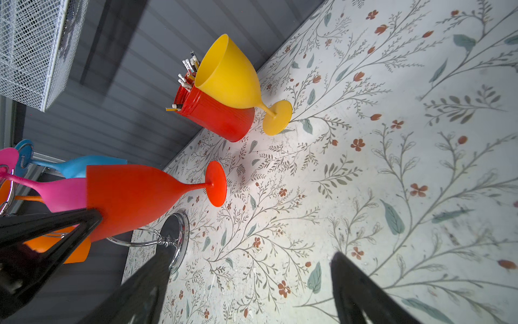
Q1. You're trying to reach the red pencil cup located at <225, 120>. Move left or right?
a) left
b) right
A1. a

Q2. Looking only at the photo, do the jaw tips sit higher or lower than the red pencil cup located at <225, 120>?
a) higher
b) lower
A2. b

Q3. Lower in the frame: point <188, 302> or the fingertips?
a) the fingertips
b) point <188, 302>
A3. b

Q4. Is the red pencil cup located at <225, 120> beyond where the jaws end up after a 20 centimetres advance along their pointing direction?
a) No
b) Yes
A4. b

